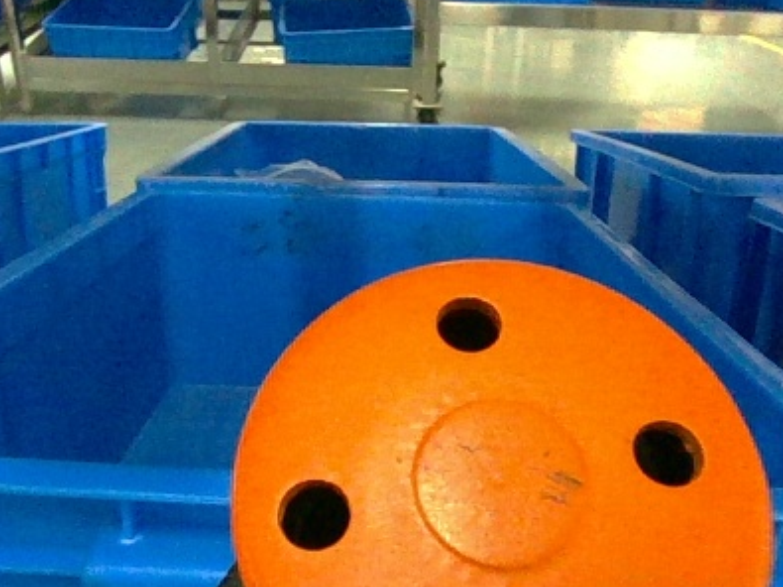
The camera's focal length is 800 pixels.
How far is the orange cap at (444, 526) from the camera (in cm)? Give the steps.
True size: about 4.4 cm
Edges: (234, 526), (770, 526)
Size in the image = 770 - 234 = 536 px
Depth = focal length * true size / size in the image = 800 * 4.4 / 536 = 6.6 cm
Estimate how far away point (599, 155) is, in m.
0.905
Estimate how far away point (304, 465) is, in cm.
6.6
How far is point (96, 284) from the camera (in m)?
0.464
